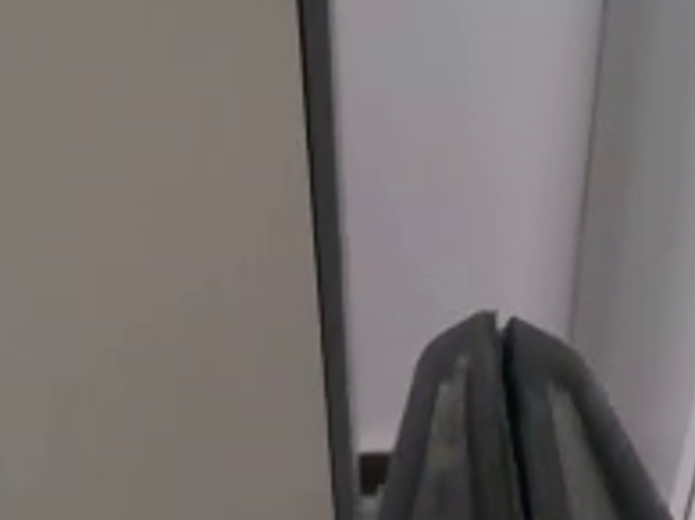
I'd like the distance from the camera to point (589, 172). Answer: 0.750 m
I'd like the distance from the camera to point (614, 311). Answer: 0.687 m
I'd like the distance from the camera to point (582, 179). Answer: 0.775 m
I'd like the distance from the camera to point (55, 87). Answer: 0.443 m
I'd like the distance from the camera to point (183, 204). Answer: 0.472 m
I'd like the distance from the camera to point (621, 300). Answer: 0.666 m
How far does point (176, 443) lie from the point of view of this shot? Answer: 0.545 m
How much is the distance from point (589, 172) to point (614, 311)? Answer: 0.106 m
